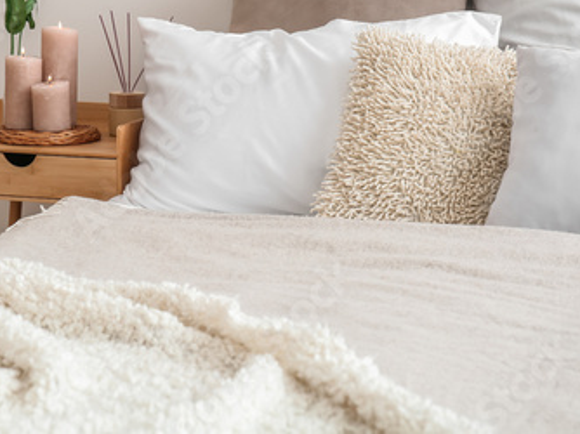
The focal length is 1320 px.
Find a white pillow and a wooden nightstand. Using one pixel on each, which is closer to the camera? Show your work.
White pillow: pixel (254, 110), depth ≈ 245.0 cm
Wooden nightstand: pixel (18, 165), depth ≈ 272.8 cm
Depths: 245.0 < 272.8
Answer: white pillow
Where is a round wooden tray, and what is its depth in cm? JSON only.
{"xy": [46, 136], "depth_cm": 270.9}
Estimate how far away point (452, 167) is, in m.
2.286
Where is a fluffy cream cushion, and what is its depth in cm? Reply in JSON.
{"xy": [421, 132], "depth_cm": 229.7}
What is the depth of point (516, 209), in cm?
221.8
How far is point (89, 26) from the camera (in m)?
3.127
